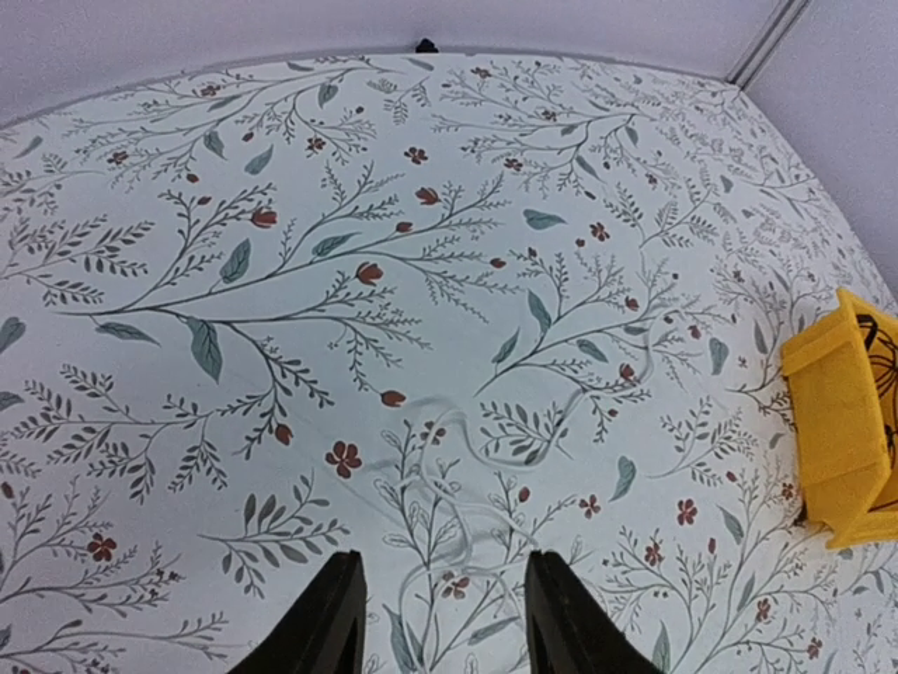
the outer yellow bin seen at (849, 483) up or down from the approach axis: down
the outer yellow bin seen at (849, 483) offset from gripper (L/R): right by 0.265 meters
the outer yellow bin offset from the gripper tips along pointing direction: 0.099 meters
